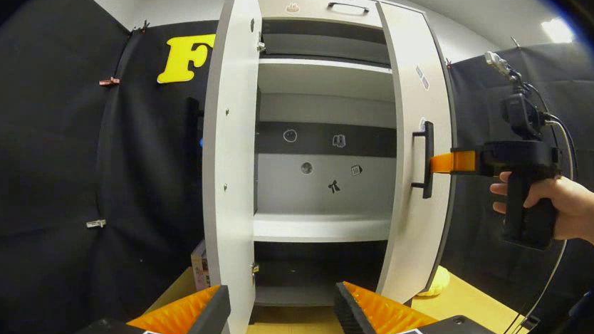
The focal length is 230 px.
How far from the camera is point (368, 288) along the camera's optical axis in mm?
539

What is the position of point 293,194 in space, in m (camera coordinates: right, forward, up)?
(-0.010, 0.768, -0.107)

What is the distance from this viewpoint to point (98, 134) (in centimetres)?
70.8

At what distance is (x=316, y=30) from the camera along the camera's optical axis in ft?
1.786

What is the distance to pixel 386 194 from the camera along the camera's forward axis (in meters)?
0.788

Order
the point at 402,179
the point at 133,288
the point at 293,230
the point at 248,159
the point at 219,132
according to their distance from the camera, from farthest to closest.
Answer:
the point at 133,288, the point at 293,230, the point at 248,159, the point at 402,179, the point at 219,132

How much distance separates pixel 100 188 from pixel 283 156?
2.690 feet

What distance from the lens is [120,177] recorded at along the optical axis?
0.787 m

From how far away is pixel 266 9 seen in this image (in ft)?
1.514

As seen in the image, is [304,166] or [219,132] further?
[304,166]

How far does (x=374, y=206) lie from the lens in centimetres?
78.6

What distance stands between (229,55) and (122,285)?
1.219 metres

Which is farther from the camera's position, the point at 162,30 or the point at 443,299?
the point at 162,30

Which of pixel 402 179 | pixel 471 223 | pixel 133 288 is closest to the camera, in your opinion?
pixel 402 179

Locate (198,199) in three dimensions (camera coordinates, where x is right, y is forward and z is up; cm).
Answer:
(-41.8, 89.2, -15.1)

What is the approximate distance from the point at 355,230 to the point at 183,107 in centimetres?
86.5

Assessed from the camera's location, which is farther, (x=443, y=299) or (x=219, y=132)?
(x=443, y=299)

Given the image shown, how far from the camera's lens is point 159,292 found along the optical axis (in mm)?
819

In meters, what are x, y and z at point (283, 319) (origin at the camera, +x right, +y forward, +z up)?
(-0.033, 0.538, -0.516)

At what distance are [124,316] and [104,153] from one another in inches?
37.51

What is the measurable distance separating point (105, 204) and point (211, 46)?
959 millimetres

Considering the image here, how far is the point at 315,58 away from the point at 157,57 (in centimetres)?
75.4

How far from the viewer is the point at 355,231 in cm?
52.5
